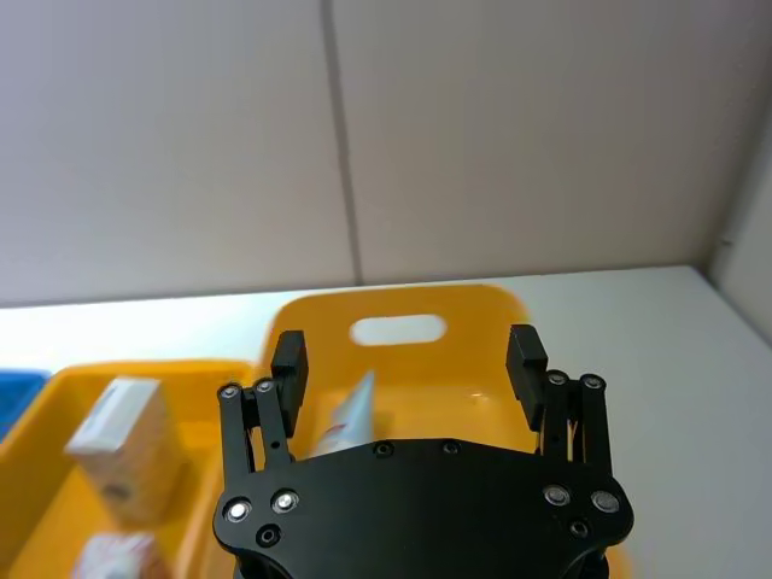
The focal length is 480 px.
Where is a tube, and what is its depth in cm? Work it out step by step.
Position in the image: (351, 416)
Endpoints: (338, 409), (372, 426)
Size in the image = sqrt((372 - 338)^2 + (426 - 409)^2) = 38 px
Actual size: about 3.2 cm
Depth = focal length * actual size / size in the image = 480 * 3.2 / 38 = 40.4 cm
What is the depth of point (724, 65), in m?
0.423
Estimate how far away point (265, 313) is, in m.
0.564
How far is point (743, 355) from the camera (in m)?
0.458
